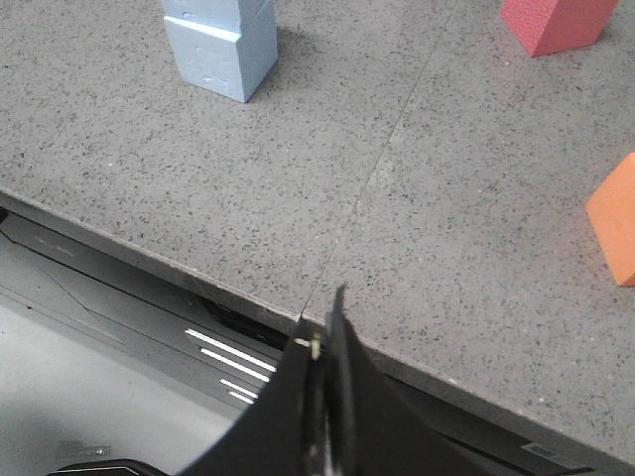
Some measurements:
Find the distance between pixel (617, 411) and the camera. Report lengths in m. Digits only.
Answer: 0.275
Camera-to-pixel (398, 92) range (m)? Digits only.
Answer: 0.400
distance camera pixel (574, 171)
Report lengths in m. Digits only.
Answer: 0.361
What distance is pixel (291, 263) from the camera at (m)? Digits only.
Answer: 0.320
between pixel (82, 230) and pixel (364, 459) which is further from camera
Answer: pixel (82, 230)
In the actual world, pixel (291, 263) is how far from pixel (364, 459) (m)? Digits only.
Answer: 0.258
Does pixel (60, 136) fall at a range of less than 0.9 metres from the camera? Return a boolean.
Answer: true
